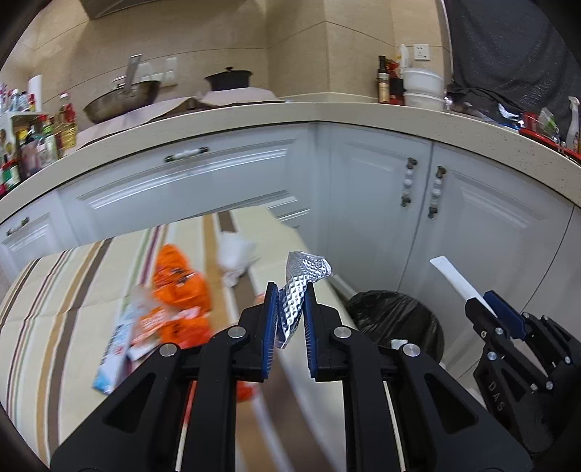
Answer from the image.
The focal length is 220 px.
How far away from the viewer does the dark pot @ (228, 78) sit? ~66.6 cm.
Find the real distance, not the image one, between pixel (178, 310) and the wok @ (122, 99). ~69.5 cm.
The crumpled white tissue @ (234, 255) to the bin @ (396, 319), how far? ~45.7 cm.
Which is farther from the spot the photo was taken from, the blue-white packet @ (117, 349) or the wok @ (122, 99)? The wok.
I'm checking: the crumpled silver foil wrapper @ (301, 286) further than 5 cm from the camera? Yes.
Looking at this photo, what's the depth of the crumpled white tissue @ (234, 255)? ~27.4 cm.
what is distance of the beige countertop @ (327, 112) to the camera ~59.0 cm.
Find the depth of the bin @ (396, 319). ~50.6 cm.
